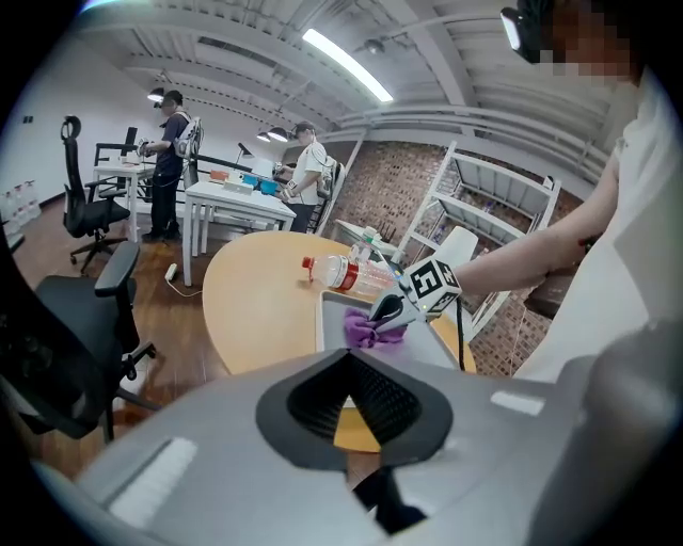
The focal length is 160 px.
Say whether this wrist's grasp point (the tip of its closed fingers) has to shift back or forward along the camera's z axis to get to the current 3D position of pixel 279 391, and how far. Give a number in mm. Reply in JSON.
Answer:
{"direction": "back", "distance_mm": 54}

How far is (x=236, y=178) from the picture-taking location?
109.3 centimetres

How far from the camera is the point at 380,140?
2291mm

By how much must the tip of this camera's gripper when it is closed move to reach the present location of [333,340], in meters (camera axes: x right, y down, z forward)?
(-0.027, 0.080, 0.183)

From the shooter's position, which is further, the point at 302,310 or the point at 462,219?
the point at 462,219

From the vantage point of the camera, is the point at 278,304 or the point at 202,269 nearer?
the point at 278,304

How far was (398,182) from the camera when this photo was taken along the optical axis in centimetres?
210.9

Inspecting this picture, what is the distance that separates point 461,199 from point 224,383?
219.9 cm

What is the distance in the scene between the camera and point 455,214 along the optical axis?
4.810 ft

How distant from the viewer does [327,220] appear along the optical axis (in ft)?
10.29

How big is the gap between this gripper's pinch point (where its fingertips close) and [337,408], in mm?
47

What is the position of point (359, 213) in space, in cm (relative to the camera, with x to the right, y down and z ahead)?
(26.1, -96.4, 260.0)

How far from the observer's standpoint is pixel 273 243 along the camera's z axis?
0.59 m

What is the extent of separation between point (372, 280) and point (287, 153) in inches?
219.76

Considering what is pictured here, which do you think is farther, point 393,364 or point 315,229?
point 315,229

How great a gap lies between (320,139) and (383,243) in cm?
373.5

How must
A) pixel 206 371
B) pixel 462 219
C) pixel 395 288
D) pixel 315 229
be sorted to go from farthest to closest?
pixel 315 229
pixel 462 219
pixel 206 371
pixel 395 288

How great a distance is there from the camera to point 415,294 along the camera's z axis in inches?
10.52

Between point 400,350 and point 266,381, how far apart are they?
0.36 meters

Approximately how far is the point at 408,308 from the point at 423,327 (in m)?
0.25

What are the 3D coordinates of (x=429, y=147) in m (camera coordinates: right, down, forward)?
(1.193, -1.718, 1.750)

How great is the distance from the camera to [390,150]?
218.7 centimetres

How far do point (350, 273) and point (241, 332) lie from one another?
31.2 centimetres

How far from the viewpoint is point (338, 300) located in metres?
0.41

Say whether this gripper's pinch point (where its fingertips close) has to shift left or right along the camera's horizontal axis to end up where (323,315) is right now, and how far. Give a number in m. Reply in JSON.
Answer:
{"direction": "left", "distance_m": 0.051}

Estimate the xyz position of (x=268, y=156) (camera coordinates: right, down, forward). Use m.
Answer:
(-2.259, -3.470, 3.982)

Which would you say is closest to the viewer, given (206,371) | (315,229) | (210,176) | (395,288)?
(395,288)
